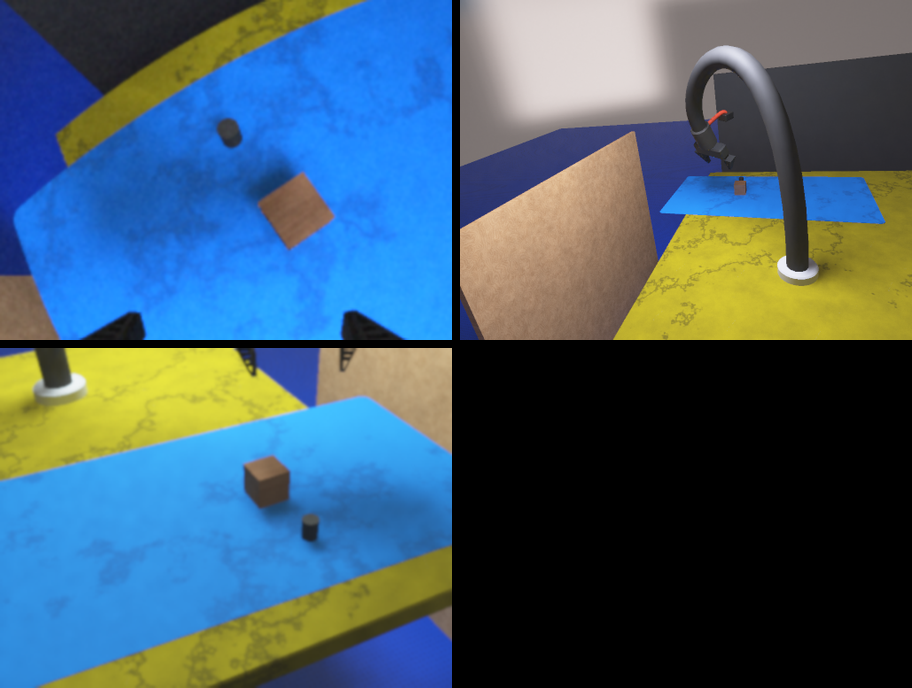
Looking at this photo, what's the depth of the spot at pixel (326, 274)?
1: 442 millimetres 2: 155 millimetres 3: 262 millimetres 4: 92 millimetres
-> 3
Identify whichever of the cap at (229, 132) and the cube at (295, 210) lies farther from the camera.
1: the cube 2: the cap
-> 2
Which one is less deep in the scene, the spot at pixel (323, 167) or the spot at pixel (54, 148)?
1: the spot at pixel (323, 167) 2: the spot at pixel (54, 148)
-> 1
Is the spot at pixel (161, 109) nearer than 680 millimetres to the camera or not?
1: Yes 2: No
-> 1
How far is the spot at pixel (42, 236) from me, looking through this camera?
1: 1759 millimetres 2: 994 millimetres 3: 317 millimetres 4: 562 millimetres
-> 3
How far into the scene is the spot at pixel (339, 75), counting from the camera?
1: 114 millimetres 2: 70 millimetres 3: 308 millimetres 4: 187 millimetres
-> 3
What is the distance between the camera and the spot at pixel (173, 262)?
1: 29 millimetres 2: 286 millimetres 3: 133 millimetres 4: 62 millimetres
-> 2
